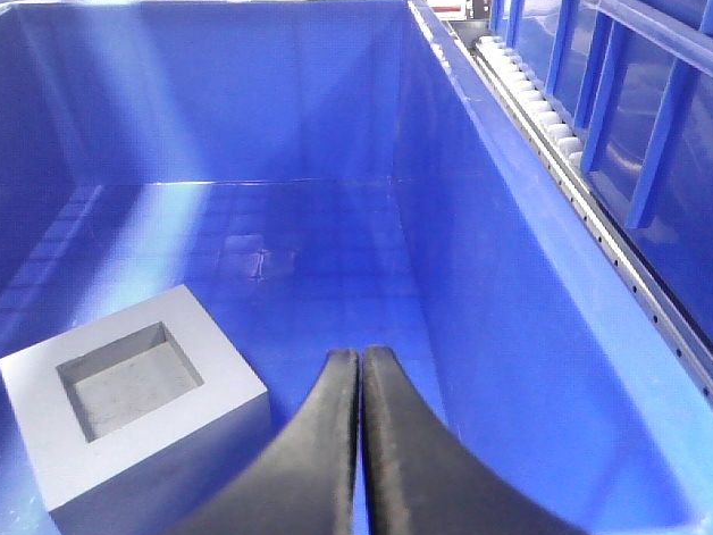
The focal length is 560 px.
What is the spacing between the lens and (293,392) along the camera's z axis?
34.3cm

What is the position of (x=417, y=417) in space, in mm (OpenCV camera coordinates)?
(9, 23, 88)

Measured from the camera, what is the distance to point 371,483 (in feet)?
0.274

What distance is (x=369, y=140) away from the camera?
1.759 ft

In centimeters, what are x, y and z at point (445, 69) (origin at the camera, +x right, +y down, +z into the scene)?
(5.1, -11.2, 31.7)

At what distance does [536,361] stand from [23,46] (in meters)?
0.482

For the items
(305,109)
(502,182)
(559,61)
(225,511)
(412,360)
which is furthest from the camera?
(559,61)

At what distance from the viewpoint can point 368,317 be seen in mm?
396

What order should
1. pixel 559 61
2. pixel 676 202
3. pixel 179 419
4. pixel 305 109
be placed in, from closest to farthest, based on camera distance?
pixel 179 419
pixel 676 202
pixel 305 109
pixel 559 61

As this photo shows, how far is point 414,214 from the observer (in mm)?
423

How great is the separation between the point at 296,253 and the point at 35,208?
220 mm

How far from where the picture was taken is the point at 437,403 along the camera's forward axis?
335 millimetres

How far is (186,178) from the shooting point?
0.552 meters

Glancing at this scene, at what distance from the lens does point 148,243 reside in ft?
1.554

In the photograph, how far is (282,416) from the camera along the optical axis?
32.9 cm

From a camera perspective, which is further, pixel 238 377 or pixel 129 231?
pixel 129 231

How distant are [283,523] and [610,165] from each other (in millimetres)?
519

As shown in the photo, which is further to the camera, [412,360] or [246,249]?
[246,249]

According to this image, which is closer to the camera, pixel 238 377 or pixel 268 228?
pixel 238 377

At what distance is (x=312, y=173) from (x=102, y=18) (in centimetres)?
22.1

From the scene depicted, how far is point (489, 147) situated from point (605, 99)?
13.14 inches

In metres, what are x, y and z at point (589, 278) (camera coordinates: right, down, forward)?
(0.065, 0.003, 0.159)

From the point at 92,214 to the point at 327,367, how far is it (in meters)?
0.471
